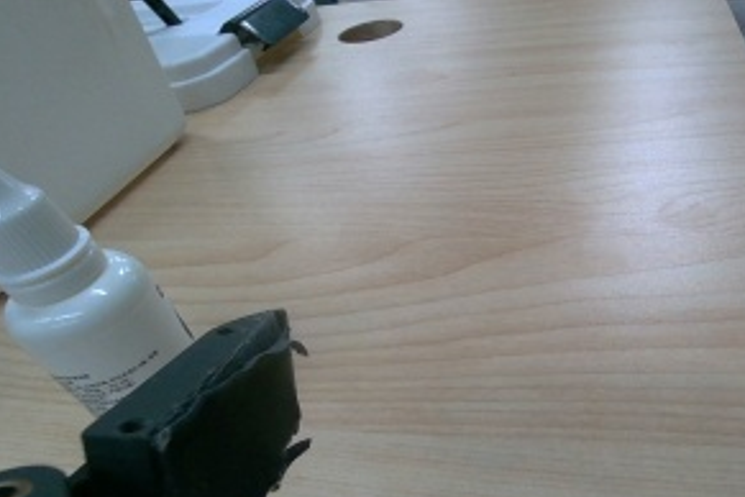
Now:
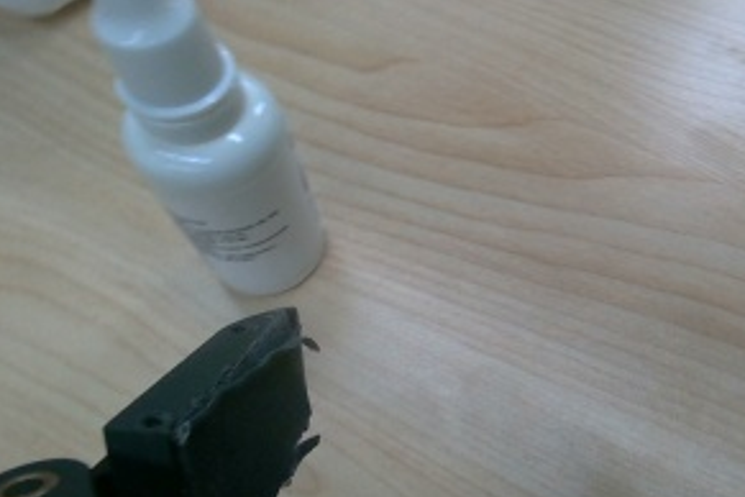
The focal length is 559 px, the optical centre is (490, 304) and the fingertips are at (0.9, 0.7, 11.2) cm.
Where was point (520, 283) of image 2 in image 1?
[413, 365]
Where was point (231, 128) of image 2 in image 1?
[93, 283]
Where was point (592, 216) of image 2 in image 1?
[466, 296]
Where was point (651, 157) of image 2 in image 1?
[506, 240]
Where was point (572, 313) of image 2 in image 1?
[466, 374]
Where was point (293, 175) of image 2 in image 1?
[167, 319]
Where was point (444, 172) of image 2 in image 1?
[330, 307]
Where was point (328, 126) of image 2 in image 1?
[227, 306]
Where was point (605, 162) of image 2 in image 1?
[467, 255]
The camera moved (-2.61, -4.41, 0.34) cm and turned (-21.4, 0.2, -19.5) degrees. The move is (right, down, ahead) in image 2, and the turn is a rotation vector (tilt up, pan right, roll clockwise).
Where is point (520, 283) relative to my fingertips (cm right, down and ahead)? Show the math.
Match in image 1: (413, 365)
Lens distortion: small
Corrected for the turn = (413, 365) rotated by (21.4, -0.2, 19.5) degrees = (428, 125)
Shift in y = 125 − 283 = -158 px
Pixels from centre = 125 − 304 = -179 px
Depth = (focal length × move down − pixels from centre × move ahead) ÷ shift = (559 × (-4.41) − (-179) × 0.34) ÷ (-158) = (-2465.19 − (-60.86)) ÷ (-158) = -2404.33 ÷ (-158) = 15.2 cm
Right of the camera = (x − centre x) × depth ÷ focal length = (520 − 490) × 15.2 ÷ 559 = 0.8 cm
Down from the camera = (y − centre y) × depth ÷ focal length = (283 − 304) × 15.2 ÷ 559 = -0.6 cm
From the fingertips = (right, down, depth) − fingertips = (0.8, -0.6, 15.2) − (0.9, 0.7, 11.2) = (-0.1, -1.3, 4.0) cm
Would the fingertips close on that exact spot? no
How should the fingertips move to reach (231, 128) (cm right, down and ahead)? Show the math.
Match in image 1: (93, 283)
Lens distortion: small
Corrected for the turn = (93, 283) rotated by (21.4, -0.2, 19.5) degrees = (106, -95)
Shift in y = -95 − 128 = -223 px
Pixels from centre = -95 − 304 = -399 px
Depth = (focal length × move down − pixels from centre × move ahead) ÷ shift = (559 × (-4.41) − (-399) × 0.34) ÷ (-223) = (-2465.19 − (-135.66)) ÷ (-223) = -2329.53 ÷ (-223) = 10.4 cm
Right of the camera = (x − centre x) × depth ÷ focal length = (231 − 490) × 10.4 ÷ 559 = -4.8 cm
Down from the camera = (y − centre y) × depth ÷ focal length = (128 − 304) × 10.4 ÷ 559 = -3.3 cm
From the fingertips = (right, down, depth) − fingertips = (-4.8, -3.3, 10.4) − (0.9, 0.7, 11.2) = (-5.7, -4.0, -0.8) cm
Would the fingertips close on that exact spot? no
